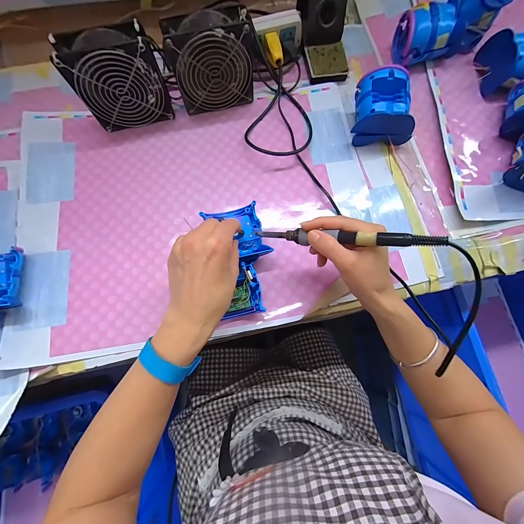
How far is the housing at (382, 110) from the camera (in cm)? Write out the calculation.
Endpoints: (393, 64), (394, 145)
Physical size ≈ 13.1 cm
Size in pixels = sqrt((394 - 393)^2 + (145 - 64)^2) = 81 px
Focal length ≈ 240 px
Distance = focal length * physical size / size in pixels = 240 * 13.1 / 81 = 38.8 cm
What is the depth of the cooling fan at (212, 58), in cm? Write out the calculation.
Endpoints: (201, 9), (224, 109)
Physical size ≈ 15.9 cm
Size in pixels = sqrt((224 - 201)^2 + (109 - 9)^2) = 103 px
Distance = focal length * physical size / size in pixels = 240 * 15.9 / 103 = 37.0 cm
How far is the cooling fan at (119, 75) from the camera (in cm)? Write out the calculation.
Endpoints: (97, 27), (121, 130)
Physical size ≈ 15.9 cm
Size in pixels = sqrt((121 - 97)^2 + (130 - 27)^2) = 106 px
Distance = focal length * physical size / size in pixels = 240 * 15.9 / 106 = 36.0 cm
